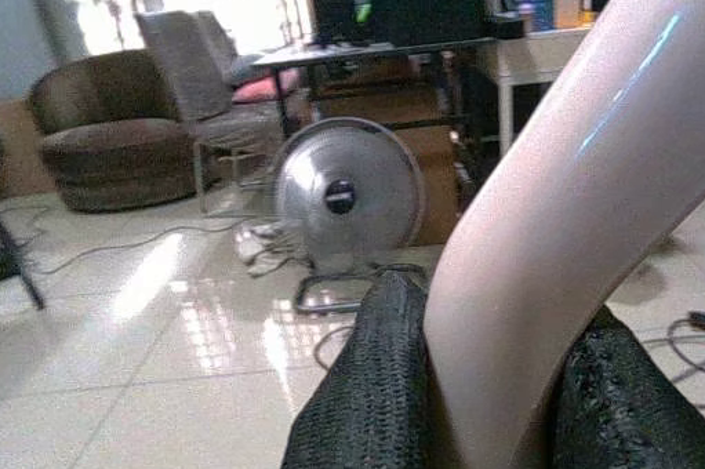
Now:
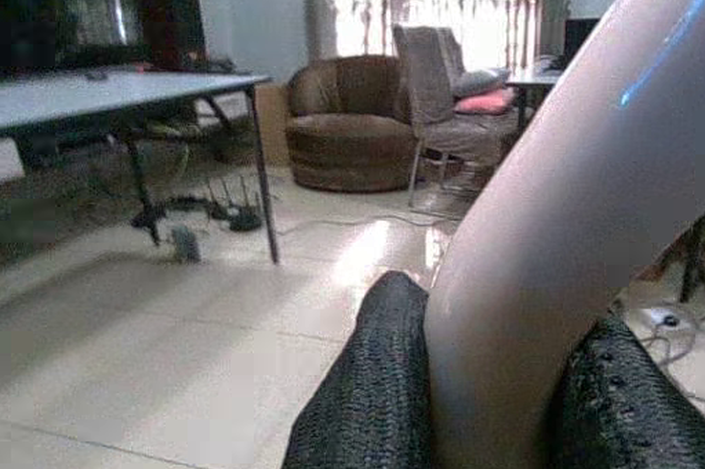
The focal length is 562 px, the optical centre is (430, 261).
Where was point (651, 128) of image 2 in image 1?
moved
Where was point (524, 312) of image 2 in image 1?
moved
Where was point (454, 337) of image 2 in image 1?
moved
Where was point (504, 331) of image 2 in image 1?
moved
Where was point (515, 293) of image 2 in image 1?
moved
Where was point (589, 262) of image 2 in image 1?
moved
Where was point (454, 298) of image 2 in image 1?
moved
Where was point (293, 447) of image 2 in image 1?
on the gripper
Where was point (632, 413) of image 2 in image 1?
on the gripper
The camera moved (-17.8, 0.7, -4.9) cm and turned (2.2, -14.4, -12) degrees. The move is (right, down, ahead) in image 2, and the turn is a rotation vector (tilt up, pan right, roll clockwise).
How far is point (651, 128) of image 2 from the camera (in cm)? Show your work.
Same point in image 1: it moved, so can't triangulate
Depth ≈ 6.3 cm
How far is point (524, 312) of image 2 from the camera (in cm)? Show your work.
Same point in image 1: it moved, so can't triangulate
Depth ≈ 6.8 cm
